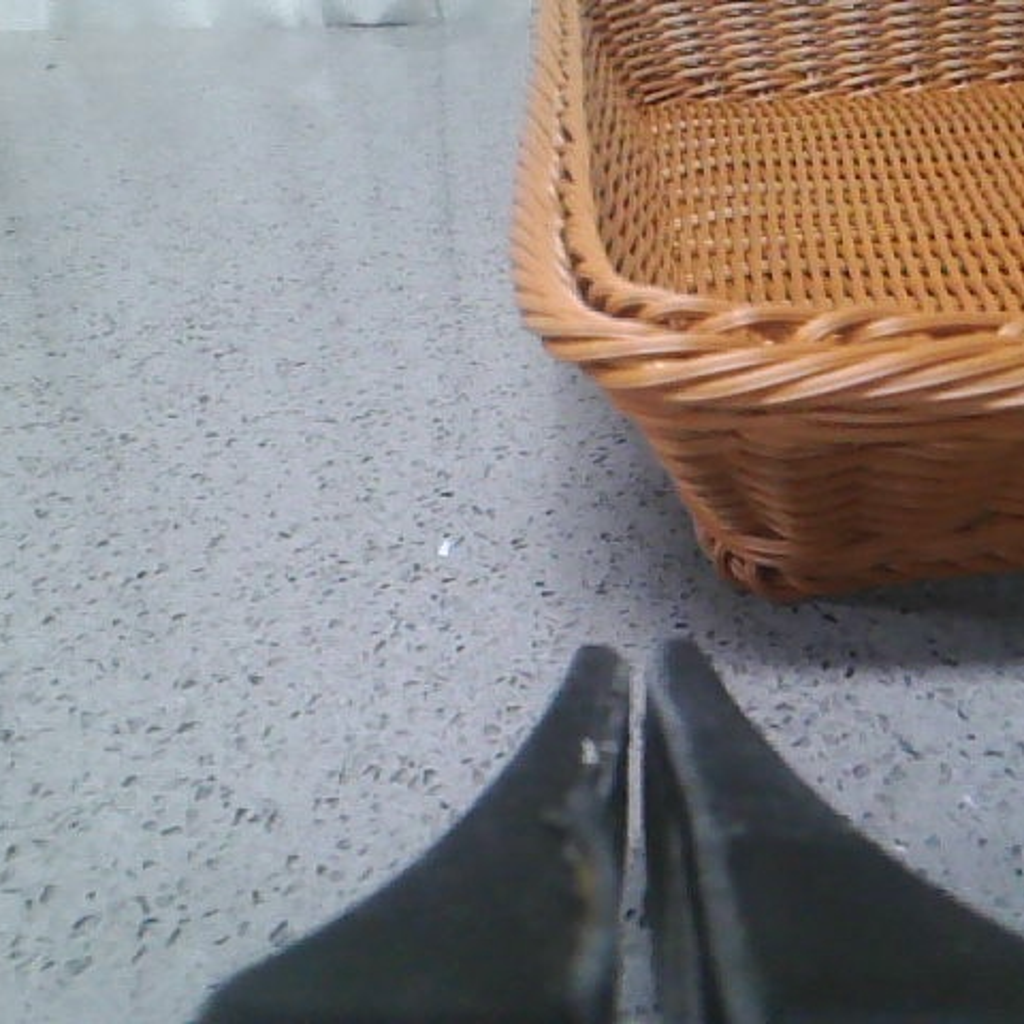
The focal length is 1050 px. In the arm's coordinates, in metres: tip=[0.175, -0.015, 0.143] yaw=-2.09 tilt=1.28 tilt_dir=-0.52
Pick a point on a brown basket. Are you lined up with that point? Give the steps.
Brown basket: at (939, 282)
Where the gripper would land, going straight down: (620, 964)
Gap right in the picture ≈ 0.086 m
Gap up in the picture ≈ 0.188 m
Picture right, in the arm's axes = (cos(yaw), sin(yaw)) = (cos(-2.09), sin(-2.09)) = (-0.496, -0.868)
Picture up, in the arm's axes = (-sin(yaw), cos(yaw)) = (0.868, -0.496)
Move = gap right * picture right + gap up * picture up = 0.086 * (-0.496, -0.868) + 0.188 * (0.868, -0.496) = (0.121, -0.168) m
New position = tip + move = (0.175, -0.015) + (0.121, -0.168) = (0.296, -0.183) m
Length of the move = sqrt(0.121^2 + (-0.168)^2) = 0.207 m
Lined up (within 0.02 m)? 0.207 >= 0.02, so no
